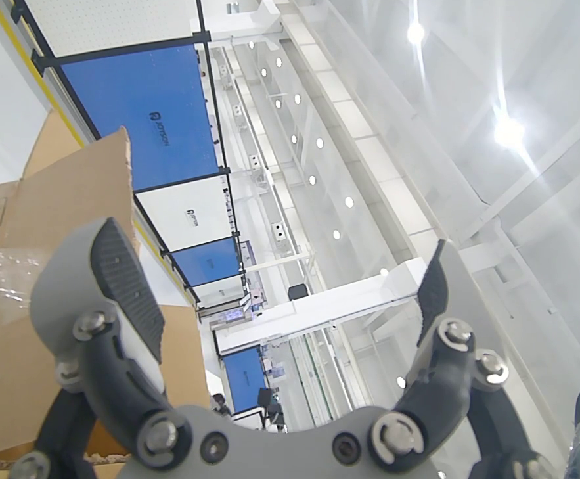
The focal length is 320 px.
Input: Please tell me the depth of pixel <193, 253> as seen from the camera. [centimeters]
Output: 464.1 cm
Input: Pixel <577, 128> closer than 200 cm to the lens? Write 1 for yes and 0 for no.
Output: 0
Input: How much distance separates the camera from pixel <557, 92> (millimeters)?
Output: 3918 mm
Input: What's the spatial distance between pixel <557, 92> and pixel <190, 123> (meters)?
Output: 4.649 m
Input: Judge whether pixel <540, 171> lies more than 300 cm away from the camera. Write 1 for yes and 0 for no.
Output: 1
